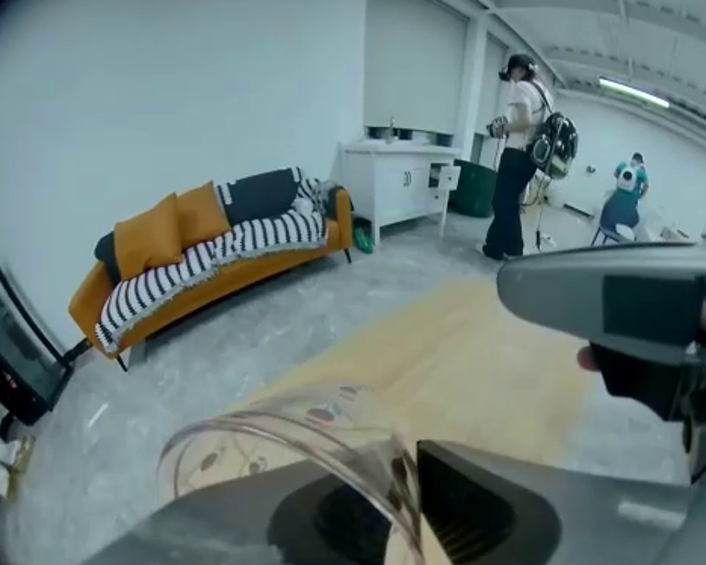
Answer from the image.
Length of the straight line joining the striped blanket seen at (213, 248) and point (368, 298) in m? A rough figure will do. Just the number.
=> 0.9
What's the distance to the wooden tabletop seen at (454, 363) from the camera position in m? A rough figure will do. Just the number.
=> 0.4
